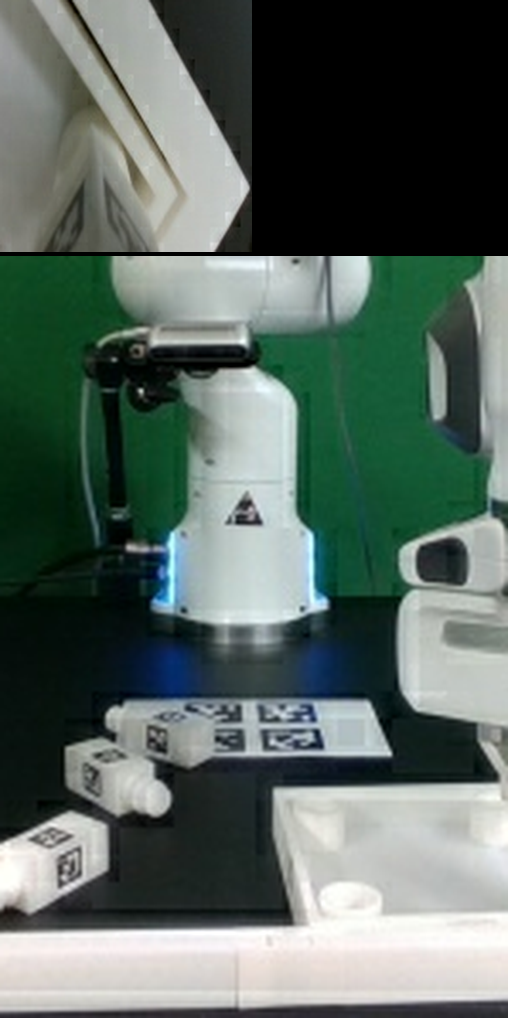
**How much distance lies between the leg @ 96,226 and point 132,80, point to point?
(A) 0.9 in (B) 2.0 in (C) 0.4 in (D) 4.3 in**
B

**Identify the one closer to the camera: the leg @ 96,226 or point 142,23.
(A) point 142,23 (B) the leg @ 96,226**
B

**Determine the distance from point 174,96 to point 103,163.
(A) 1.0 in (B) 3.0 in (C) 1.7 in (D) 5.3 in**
C

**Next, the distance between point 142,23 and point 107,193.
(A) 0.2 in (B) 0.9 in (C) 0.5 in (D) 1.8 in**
D

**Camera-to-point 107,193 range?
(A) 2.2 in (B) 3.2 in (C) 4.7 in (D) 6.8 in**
B

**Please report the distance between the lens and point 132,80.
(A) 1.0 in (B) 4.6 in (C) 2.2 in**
B

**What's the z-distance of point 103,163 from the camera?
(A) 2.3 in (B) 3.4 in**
B

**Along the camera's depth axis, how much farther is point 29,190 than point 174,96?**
0.9 in.

